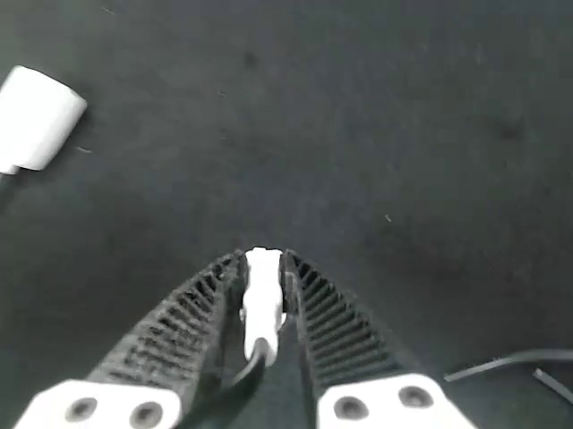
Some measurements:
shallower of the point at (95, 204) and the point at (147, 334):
The point at (147, 334).
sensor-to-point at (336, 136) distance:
0.22 m.
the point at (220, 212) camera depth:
0.22 m.
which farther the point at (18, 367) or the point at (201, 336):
The point at (18, 367).
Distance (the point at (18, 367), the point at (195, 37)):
0.20 m.
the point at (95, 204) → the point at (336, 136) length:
0.14 m.
